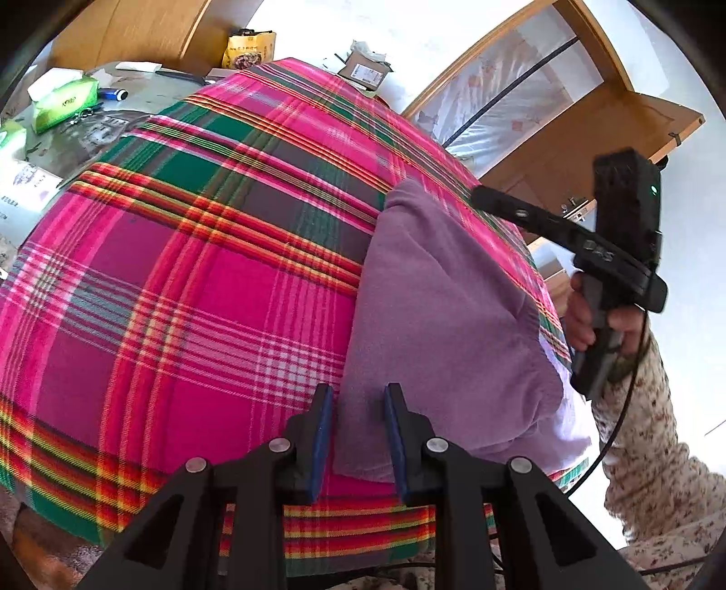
How far away does the pink plaid bed cover at x=191, y=282 sit from the point where this was shot? In millimeters, please. Answer: I'd estimate 113 millimeters.
From the camera, how far is the purple garment at x=445, y=327? In millimeters, please. Answer: Maybe 172 millimeters.
From the camera's point of view, is the point at x=384, y=132 more than 160 millimeters away? Write 1 for yes and 0 for no. Answer: 1
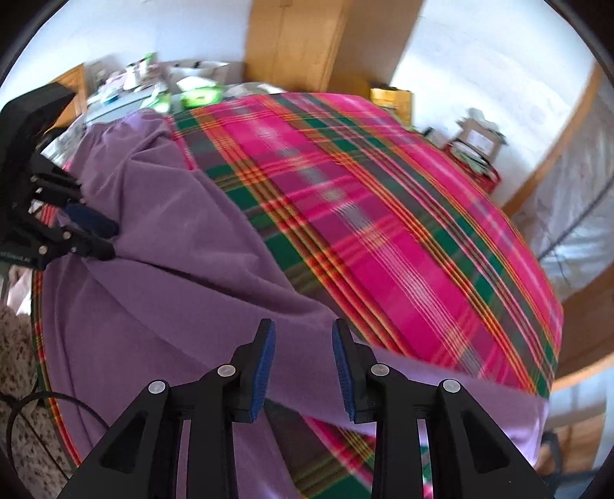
How far away does the bare plaid bed cover at x=384, y=215 sit from the point where this was shot? In millimeters, please. Answer: I'd estimate 255 millimeters.
From the camera, how far is the point at x=159, y=156? In millimeters, please. Answer: Maybe 198 millimeters.
From the camera's point of view, is the point at x=336, y=193 more than 100 millimeters away? Write 1 for yes and 0 for no. Answer: 1
